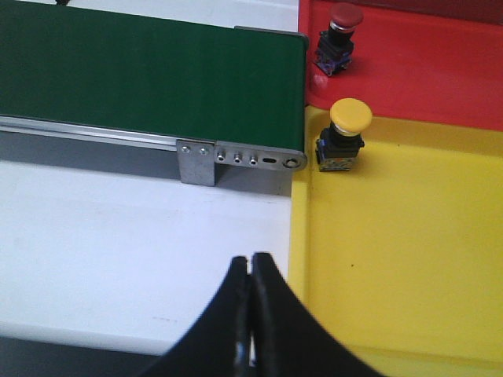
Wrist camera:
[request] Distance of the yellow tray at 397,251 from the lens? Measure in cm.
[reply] 35.8 cm
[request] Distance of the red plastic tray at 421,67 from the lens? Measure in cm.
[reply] 49.7 cm
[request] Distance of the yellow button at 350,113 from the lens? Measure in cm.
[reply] 34.5 cm
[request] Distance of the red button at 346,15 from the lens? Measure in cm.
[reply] 42.3 cm
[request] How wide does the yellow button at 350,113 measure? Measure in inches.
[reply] 1.4 in
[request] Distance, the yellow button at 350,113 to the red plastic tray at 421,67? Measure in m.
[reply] 0.217 m
